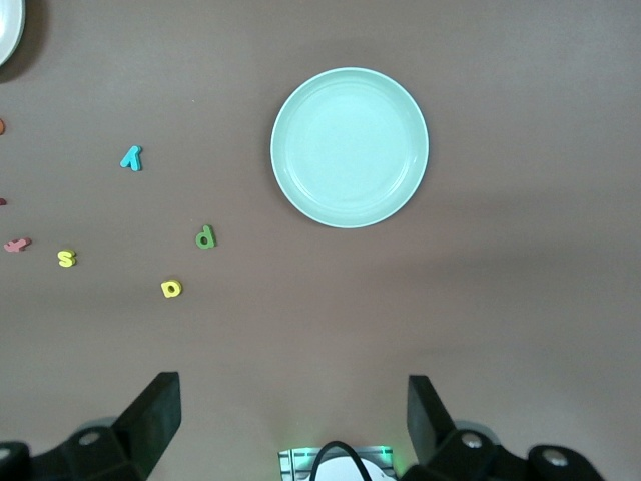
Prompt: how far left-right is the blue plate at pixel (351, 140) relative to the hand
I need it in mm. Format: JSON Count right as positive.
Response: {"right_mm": 51}

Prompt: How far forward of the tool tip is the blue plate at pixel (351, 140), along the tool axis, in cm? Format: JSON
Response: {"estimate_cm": 36.1}

